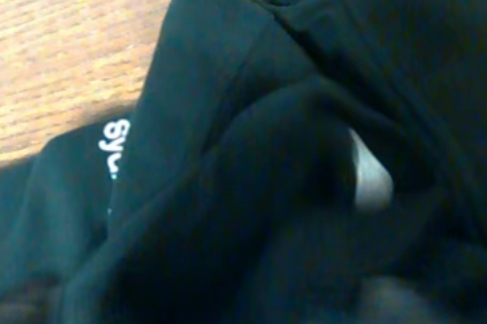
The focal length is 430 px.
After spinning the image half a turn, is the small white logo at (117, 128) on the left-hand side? no
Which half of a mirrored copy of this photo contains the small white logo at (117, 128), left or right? right
